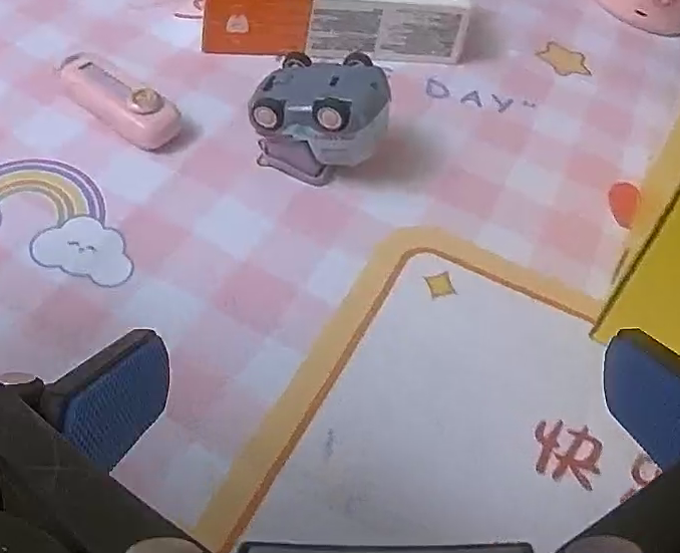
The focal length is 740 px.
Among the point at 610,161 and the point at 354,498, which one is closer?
the point at 354,498

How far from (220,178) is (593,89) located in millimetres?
233

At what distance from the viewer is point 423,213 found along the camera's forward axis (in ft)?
1.097

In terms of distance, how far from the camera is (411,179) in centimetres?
34.8

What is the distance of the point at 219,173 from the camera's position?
0.332 meters

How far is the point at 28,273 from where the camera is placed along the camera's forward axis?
0.281m

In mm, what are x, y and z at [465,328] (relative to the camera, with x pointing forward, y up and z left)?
(298, -21, -50)

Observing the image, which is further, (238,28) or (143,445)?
(238,28)

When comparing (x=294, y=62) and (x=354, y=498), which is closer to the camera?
(x=354, y=498)

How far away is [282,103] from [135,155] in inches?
2.94

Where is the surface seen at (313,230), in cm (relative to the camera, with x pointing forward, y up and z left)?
(31.9, 2.0, 1.1)

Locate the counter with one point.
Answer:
(228, 256)

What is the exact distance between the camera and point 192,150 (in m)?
0.338

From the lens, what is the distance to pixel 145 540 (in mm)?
65

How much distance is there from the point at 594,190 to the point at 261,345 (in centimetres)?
19.0

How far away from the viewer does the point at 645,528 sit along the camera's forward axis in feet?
0.210

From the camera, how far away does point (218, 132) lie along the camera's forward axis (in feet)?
1.139

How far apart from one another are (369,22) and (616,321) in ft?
0.674
